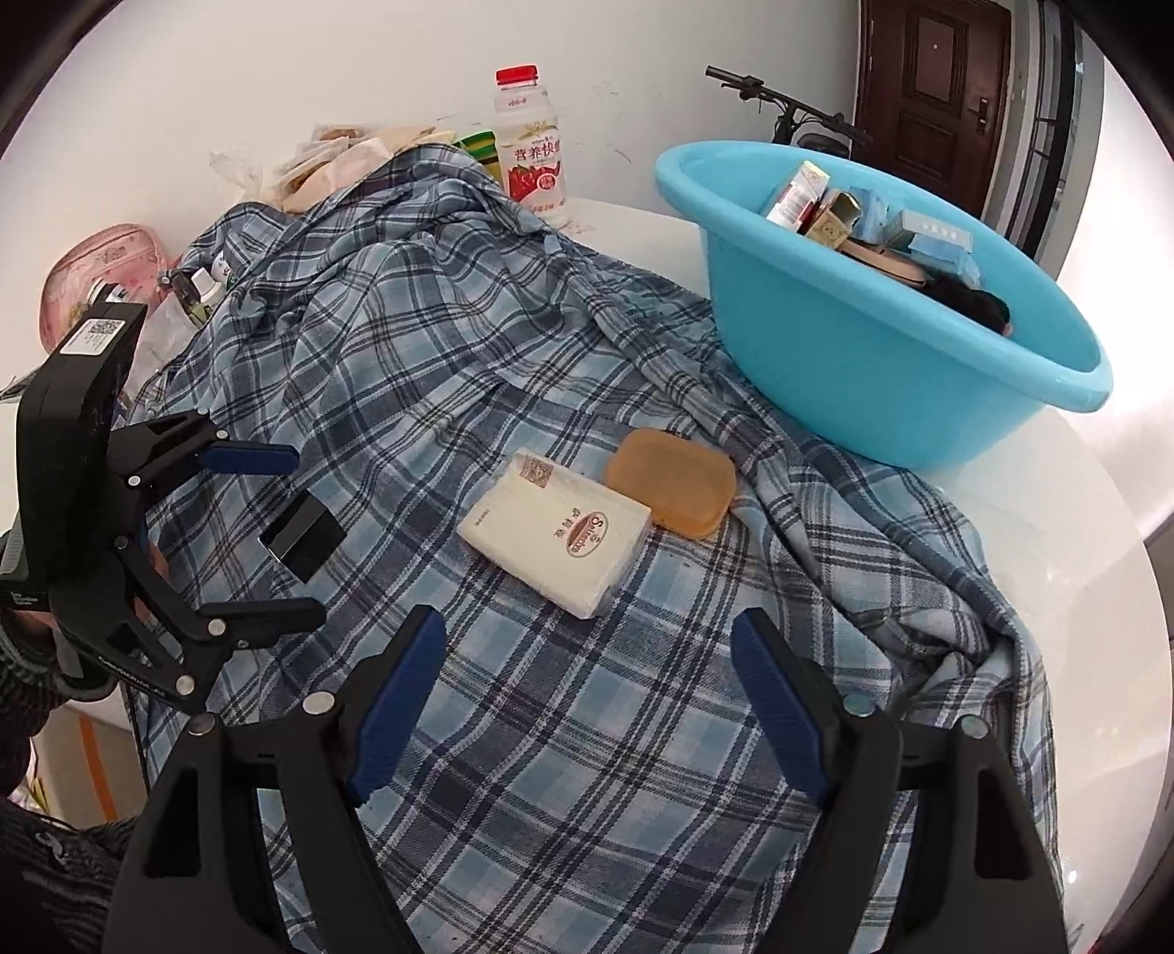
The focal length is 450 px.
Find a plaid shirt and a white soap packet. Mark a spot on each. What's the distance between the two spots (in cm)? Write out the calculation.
Plaid shirt: pixel (588, 789), depth ≈ 14.9 cm
White soap packet: pixel (548, 525), depth ≈ 20.1 cm
Offset across the image ≈ 10.3 cm
Depth offset = 20.1 − 14.9 = 5.2 cm
Straight-line distance = √(offset across the image² + depth offset²) = √(10.3² + 5.2²) = 11.5 cm
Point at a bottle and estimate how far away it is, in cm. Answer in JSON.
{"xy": [527, 144], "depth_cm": 33.6}
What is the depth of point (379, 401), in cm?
27.0
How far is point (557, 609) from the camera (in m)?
0.199
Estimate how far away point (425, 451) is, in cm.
24.7
